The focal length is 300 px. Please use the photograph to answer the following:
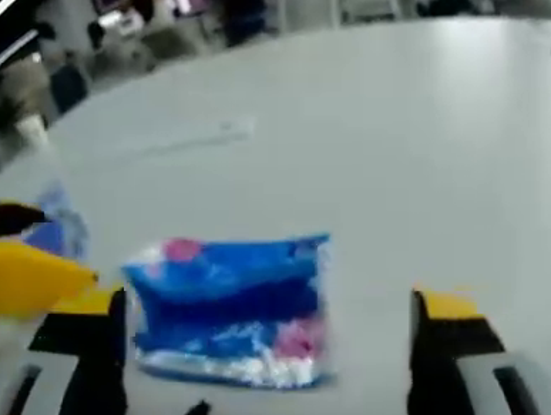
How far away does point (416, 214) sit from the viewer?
21.9cm

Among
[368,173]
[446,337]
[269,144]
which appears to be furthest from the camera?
[269,144]

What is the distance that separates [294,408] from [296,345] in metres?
0.038

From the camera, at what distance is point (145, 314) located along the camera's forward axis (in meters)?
0.179

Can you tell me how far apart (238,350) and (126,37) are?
3.448 m

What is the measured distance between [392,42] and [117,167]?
24.43 inches

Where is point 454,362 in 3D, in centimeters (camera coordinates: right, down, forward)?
(4.7, 4.3, 6.2)

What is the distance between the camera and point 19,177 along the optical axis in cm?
50.0

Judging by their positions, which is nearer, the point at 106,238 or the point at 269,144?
the point at 106,238

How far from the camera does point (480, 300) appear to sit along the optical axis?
0.500 ft

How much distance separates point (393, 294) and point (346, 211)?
0.084 meters

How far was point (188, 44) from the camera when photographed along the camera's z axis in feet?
6.254

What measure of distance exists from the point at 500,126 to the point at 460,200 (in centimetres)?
14.4

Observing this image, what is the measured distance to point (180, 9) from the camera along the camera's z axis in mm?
2605

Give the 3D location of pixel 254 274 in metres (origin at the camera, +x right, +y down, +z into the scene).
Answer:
(-0.012, 0.038, 0.169)

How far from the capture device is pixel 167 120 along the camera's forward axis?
1.624 feet

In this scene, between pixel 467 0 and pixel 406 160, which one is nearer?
pixel 406 160

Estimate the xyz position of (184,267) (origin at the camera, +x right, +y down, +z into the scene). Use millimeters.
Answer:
(-64, 44, 208)

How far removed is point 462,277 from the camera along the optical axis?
169 mm

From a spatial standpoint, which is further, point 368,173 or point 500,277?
point 368,173

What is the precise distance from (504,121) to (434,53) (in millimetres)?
285

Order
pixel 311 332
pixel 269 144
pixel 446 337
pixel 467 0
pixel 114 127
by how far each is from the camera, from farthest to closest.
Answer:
pixel 467 0, pixel 114 127, pixel 269 144, pixel 311 332, pixel 446 337

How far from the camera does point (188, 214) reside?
0.283 meters
